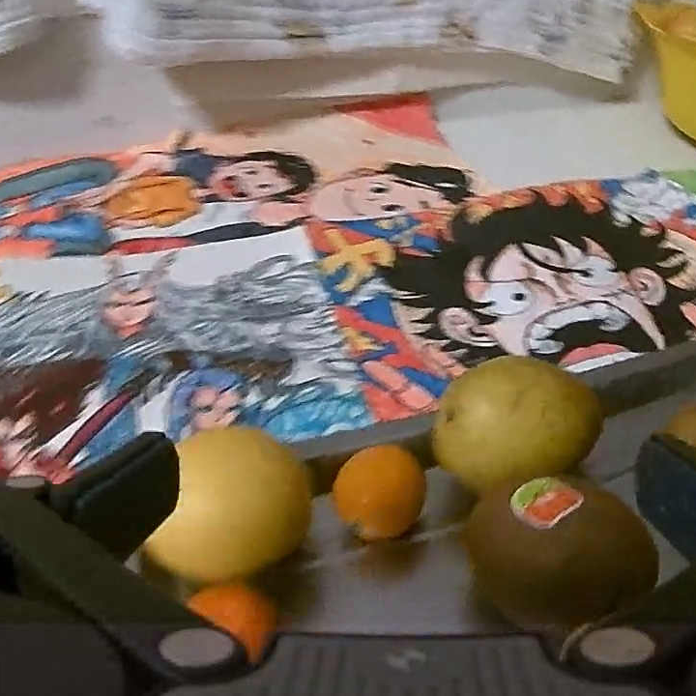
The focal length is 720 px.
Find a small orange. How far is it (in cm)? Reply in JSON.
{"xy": [381, 487], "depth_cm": 24.6}
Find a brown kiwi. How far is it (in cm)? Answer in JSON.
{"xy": [558, 552], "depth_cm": 19.8}
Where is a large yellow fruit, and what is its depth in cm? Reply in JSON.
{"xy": [242, 513], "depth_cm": 21.9}
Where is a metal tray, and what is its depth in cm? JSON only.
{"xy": [343, 583], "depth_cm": 23.6}
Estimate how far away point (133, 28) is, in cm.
42.3
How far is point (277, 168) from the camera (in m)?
0.53
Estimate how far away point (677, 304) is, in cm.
38.2
